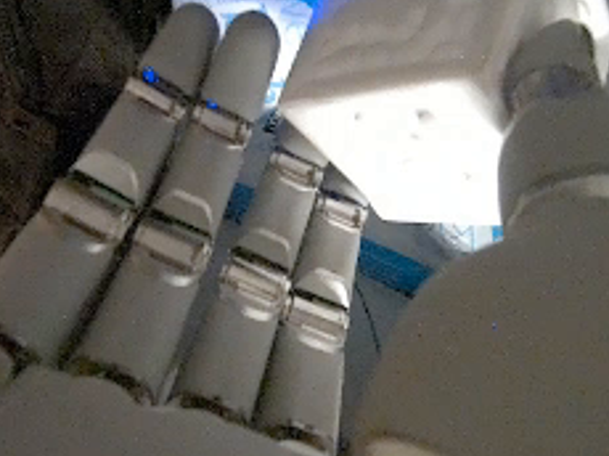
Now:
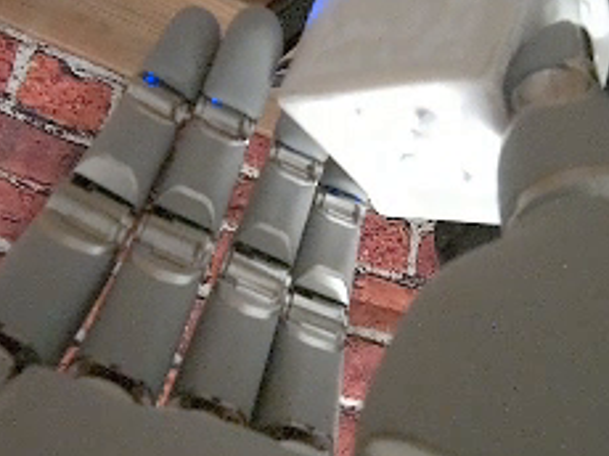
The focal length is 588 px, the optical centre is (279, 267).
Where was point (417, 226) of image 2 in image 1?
hidden
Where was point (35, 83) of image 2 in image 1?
out of view
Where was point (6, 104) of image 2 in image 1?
out of view
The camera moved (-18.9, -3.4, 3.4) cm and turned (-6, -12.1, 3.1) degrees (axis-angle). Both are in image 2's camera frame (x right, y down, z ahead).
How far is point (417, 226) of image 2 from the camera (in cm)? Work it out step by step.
Same point in image 1: hidden, so can't triangulate
Estimated depth ≈ 67.4 cm
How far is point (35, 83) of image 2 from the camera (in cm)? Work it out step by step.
Same point in image 1: out of view, so can't triangulate
Estimated depth ≈ 63.2 cm
